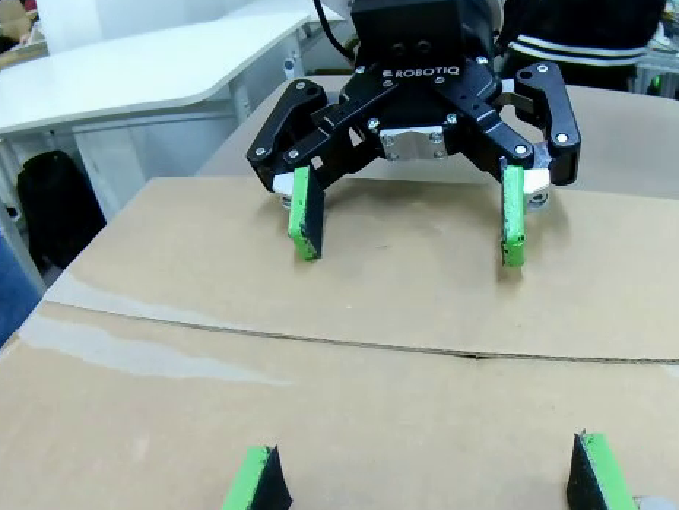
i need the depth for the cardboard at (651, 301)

Around 19.2 cm

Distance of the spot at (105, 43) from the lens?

Around 132.1 cm

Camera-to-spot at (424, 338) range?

Around 19.5 cm

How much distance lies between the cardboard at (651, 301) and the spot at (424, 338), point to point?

Around 9.8 cm

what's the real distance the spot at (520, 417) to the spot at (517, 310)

Around 5.1 cm

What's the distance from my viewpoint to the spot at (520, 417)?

Around 16.1 cm

